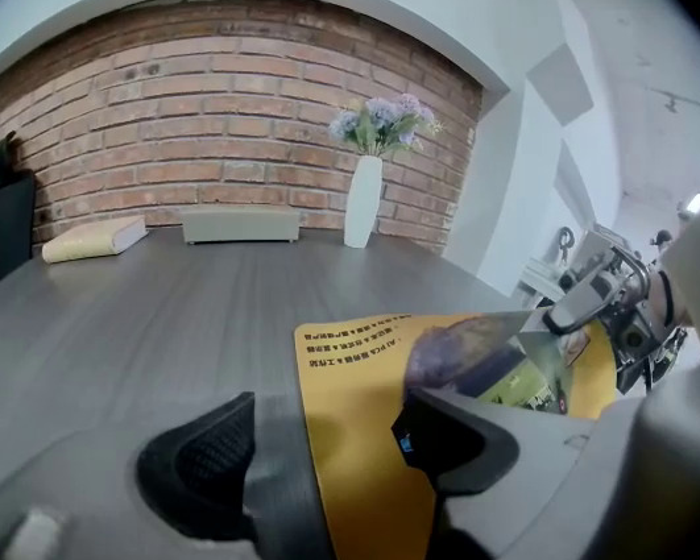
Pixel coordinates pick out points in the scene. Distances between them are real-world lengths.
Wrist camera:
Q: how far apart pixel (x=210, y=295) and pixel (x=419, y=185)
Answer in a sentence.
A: The real-world distance between pixel (x=210, y=295) and pixel (x=419, y=185) is approximately 0.725 m.
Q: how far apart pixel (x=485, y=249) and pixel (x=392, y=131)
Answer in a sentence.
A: The real-world distance between pixel (x=485, y=249) and pixel (x=392, y=131) is approximately 0.561 m.
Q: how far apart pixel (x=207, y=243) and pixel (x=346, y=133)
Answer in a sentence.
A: The real-world distance between pixel (x=207, y=243) and pixel (x=346, y=133) is approximately 0.370 m.
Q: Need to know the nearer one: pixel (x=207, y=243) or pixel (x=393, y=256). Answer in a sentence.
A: The nearer to the camera, of pixel (x=207, y=243) and pixel (x=393, y=256), is pixel (x=207, y=243).
